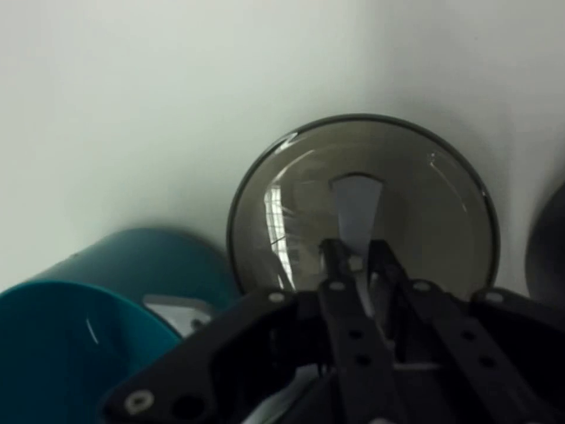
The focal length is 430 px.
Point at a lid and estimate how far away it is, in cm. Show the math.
Position in the image: (358, 180)
Opposite edges: (234, 201), (492, 209)
Apparent size = sqrt((492 - 234)^2 + (209 - 201)^2) = 258 px
True size ≈ 11.2 cm
Depth = focal length * true size / apparent size = 430 * 11.2 / 258 = 18.7 cm
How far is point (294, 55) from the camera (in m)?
0.202
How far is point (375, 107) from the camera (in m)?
0.202
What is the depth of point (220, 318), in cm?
11.2
